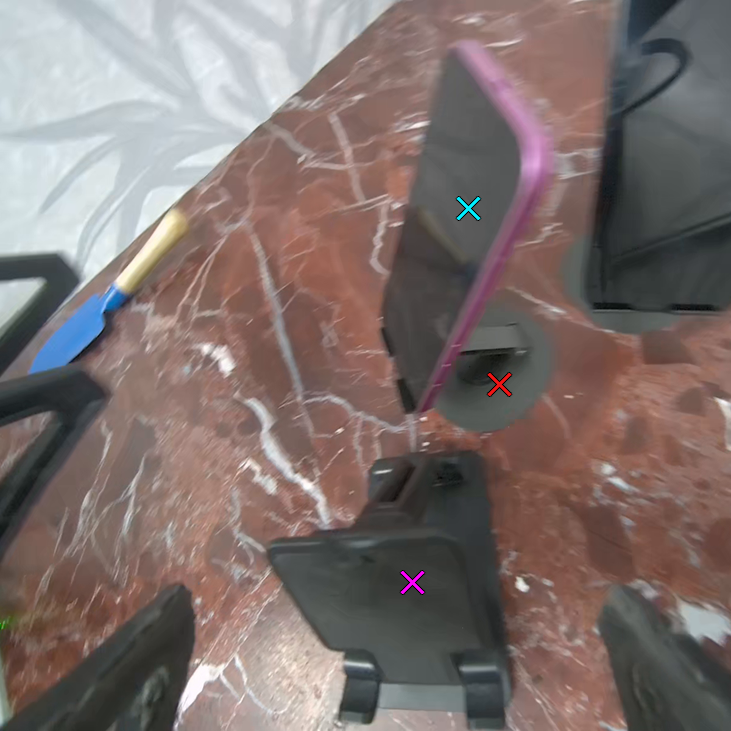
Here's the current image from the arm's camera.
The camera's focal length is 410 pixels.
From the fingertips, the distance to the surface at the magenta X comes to four centimetres.
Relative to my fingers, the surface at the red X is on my right.
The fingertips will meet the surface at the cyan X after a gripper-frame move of two centimetres to the right, seven centimetres up and nine centimetres forward.
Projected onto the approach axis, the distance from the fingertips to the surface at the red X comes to sixteen centimetres.
